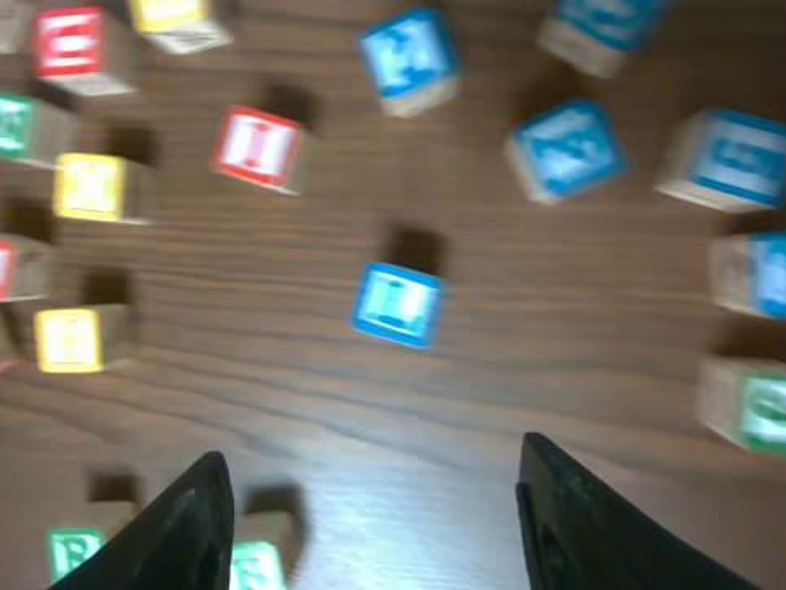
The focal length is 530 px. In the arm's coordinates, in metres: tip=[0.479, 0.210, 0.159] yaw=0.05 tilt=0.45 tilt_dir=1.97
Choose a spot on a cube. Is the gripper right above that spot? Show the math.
Cube: pixel (785, 272)
Spot straight below the gripper: (416, 362)
Offset right in the picture ~ 0.142 m
Offset up in the picture ~ 0.042 m
Picture right, in the arm's axes = (cos(yaw), sin(yaw)) = (cos(0.05), sin(0.05)) = (0.999, 0.050)
Picture up, in the arm's axes = (-sin(yaw), cos(yaw)) = (-0.050, 0.999)
Move = offset right * picture right + offset up * picture up = 0.142 * (0.999, 0.050) + 0.042 * (-0.050, 0.999) = (0.140, 0.049) m
Target = tip + move = (0.479, 0.210) + (0.140, 0.049) = (0.619, 0.259) m
Distance to move = sqrt(0.140**2 + 0.049**2) = 0.148 m
Lined up (within 0.02 m)? 0.148 >= 0.02, so no
